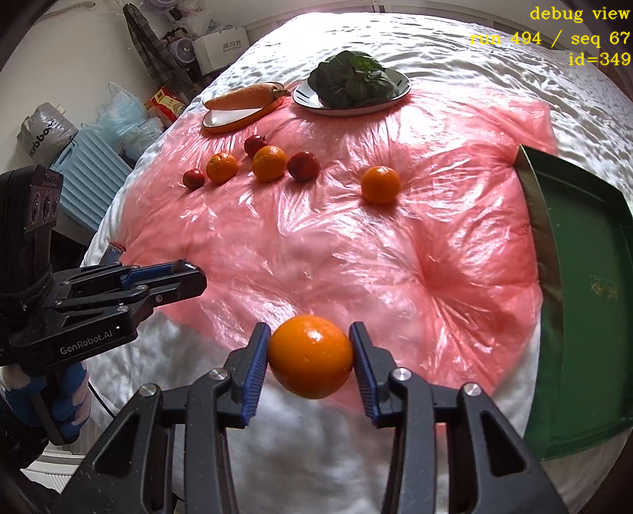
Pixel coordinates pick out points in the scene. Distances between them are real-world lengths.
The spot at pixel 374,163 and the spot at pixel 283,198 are 4 in apart.
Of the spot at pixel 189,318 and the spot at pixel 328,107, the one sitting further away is the spot at pixel 328,107.
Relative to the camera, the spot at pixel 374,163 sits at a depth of 9 in.
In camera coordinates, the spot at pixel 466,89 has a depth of 10 in.
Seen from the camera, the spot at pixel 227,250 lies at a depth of 9 in.
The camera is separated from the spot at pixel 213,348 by 7 in.
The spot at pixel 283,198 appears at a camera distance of 10 in.
